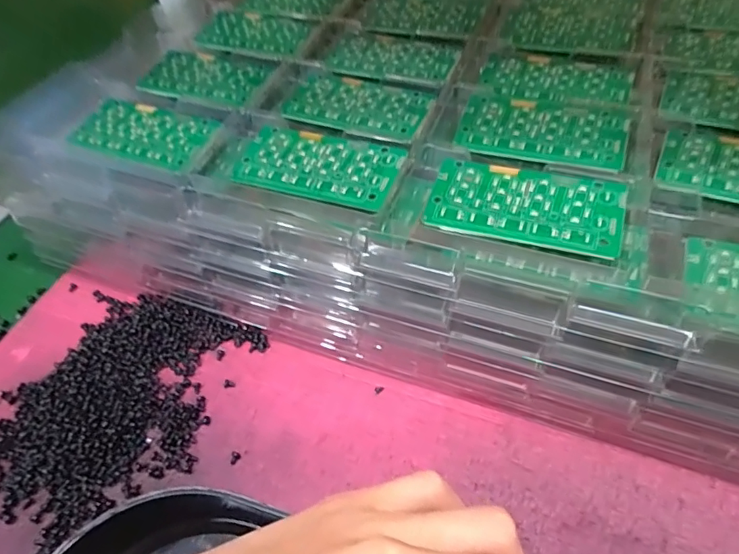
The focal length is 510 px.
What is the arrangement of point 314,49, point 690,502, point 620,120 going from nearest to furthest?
point 690,502, point 620,120, point 314,49

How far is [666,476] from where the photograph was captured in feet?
0.86

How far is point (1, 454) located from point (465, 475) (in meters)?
0.26

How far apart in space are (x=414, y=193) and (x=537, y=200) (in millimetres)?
65

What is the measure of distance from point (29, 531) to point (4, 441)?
2.20 inches

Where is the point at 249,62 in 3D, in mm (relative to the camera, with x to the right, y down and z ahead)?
(-86, -154, 363)

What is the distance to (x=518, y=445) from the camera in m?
0.28

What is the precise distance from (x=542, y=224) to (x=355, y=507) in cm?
15.9

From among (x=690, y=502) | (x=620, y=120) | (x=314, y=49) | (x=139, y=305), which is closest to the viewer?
(x=690, y=502)

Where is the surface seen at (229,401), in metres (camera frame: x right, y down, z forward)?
(-0.083, 0.074, 0.300)

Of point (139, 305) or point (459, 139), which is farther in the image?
point (139, 305)

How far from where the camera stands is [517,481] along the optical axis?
26.4 cm

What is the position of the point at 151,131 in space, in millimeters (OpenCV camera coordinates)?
(-135, -90, 311)

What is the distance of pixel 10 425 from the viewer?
11.49 inches

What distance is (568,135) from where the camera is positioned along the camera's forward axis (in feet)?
0.98

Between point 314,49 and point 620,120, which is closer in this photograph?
point 620,120

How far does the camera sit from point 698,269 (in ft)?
0.81

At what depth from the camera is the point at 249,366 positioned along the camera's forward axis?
0.31 m

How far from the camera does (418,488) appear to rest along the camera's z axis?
183mm

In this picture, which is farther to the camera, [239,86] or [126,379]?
[239,86]

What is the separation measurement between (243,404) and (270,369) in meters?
0.03

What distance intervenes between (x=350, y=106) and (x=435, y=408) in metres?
0.20

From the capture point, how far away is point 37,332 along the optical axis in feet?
1.10
